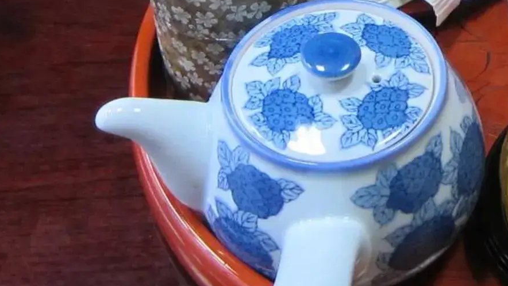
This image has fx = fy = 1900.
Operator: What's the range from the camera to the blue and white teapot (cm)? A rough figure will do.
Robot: Roughly 71 cm from the viewpoint.
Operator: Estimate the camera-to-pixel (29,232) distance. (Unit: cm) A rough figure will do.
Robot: Estimated at 81 cm.
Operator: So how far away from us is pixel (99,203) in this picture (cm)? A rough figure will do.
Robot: Depth: 82 cm.
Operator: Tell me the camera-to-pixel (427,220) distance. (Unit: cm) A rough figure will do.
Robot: Around 73 cm.
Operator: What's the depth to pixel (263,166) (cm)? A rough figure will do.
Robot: Roughly 71 cm from the viewpoint.
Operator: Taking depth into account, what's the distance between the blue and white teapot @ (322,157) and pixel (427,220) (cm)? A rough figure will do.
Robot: Looks like 5 cm.
